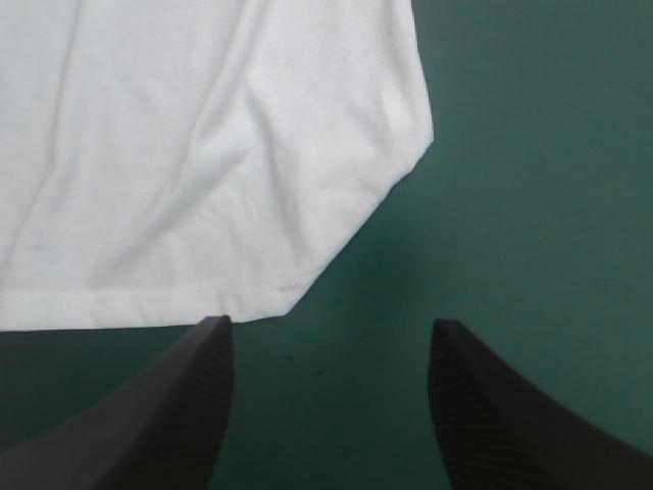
Operator question: is the T-shirt seen at (195,153) to the gripper's left in this view? Yes.
Along the approach vector, what's the offset from the TCP to the T-shirt seen at (195,153)? Use cm. Number only. 17.7
Tell me the up/down offset of the T-shirt seen at (195,153) relative to the end effector's line of sight in the wrist image. Use cm. Number only. Count down as positive. -0.8
